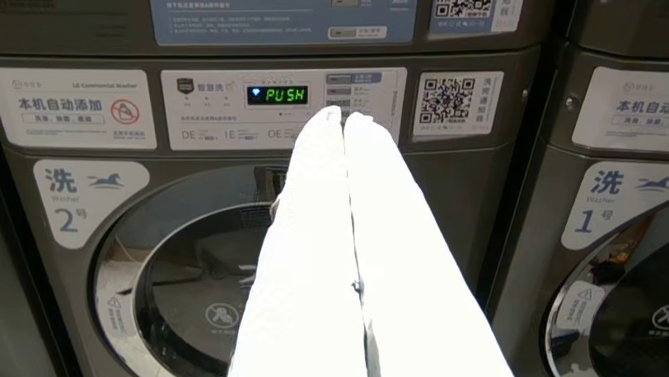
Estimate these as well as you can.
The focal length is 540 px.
Distance of the point at (262, 189) from the lens? No need to be exact. Say it as you would aloud.
Seven hundred sixteen millimetres
Depth check: is the point at (508, 142) in front of the point at (322, 2) from the camera's point of view?
No
How far is the point at (647, 350) from where the picture was taken? No need to be exact. Say it as you would aloud.
Nine hundred fifty-seven millimetres
How much farther from the viewer is the point at (614, 298) than the point at (549, 18)? No need to be exact. Say it as you would aloud.
Two hundred twenty-eight millimetres
Depth estimate for the point at (312, 68), please. No need to be exact. Say it as you would aloud.
Six hundred eight millimetres
